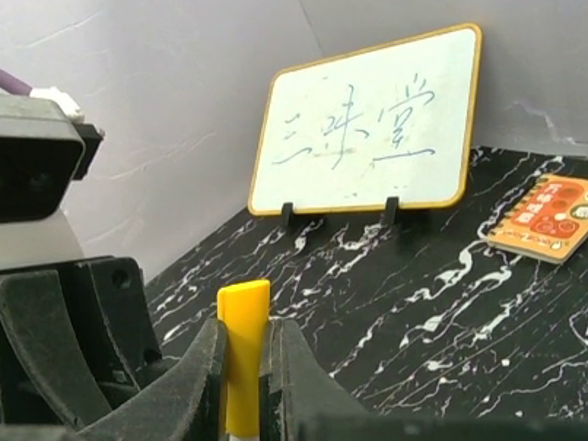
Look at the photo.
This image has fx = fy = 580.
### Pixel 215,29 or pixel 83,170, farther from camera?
pixel 215,29

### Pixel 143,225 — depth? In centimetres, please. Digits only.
81.2

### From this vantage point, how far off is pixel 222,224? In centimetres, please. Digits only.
84.9

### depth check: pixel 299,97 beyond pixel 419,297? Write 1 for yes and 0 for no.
1

